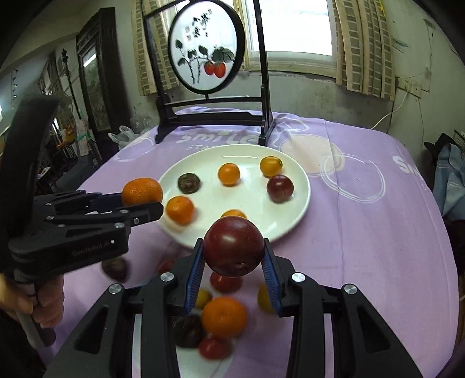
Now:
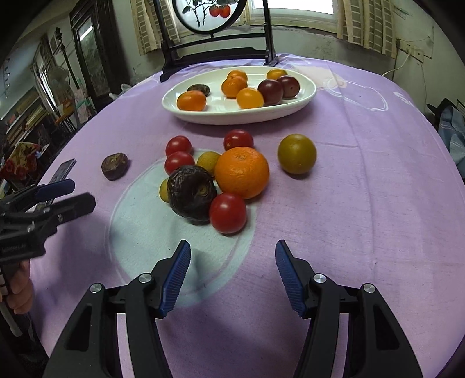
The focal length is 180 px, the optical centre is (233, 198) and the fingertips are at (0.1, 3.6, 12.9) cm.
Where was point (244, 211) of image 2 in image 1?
[226, 346]
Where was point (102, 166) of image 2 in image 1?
[104, 266]
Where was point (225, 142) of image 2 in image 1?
[212, 281]
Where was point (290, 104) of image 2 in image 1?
[281, 225]
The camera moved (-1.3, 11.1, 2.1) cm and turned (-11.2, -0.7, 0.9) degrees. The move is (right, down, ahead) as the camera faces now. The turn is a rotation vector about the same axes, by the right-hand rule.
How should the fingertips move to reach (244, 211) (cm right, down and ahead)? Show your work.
Match in image 1: (226, 346)
Lens distortion: too large to triangulate
Estimated depth ≈ 13.0 cm
Right of the camera = (x − centre x) × depth / focal length = (244 − 233) × 13.0 / 180 = 0.8 cm
Down from the camera = (y − centre y) × depth / focal length = (211 − 198) × 13.0 / 180 = 0.9 cm
Offset = (right, down, depth) − fingertips = (0.8, 0.9, 13.0) − (0.1, 3.6, 12.9) = (0.7, -2.7, 0.1) cm
Between the fingers? no
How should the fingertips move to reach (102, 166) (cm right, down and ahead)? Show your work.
Match in image 1: (104, 266)
Lens distortion: too large to triangulate
Estimated depth ≈ 19.5 cm
Right of the camera ≈ -17.9 cm
Down from the camera ≈ -4.3 cm
Offset = (right, down, depth) − fingertips = (-17.9, -4.3, 19.5) − (0.1, 3.6, 12.9) = (-18.0, -7.9, 6.6) cm
Between the fingers? no
